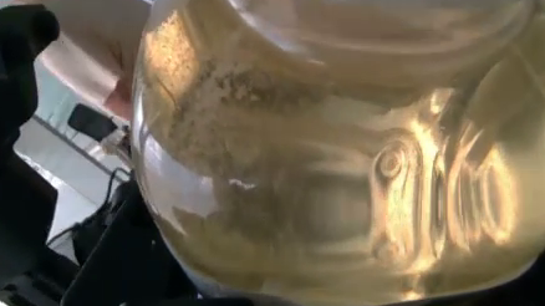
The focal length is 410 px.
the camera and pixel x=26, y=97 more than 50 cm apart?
no

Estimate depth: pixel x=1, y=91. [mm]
about 235 mm

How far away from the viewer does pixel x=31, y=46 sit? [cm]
about 23.3 cm

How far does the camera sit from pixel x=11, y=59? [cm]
about 21.7 cm

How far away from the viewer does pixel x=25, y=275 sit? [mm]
about 320 mm

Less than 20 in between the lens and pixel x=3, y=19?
yes

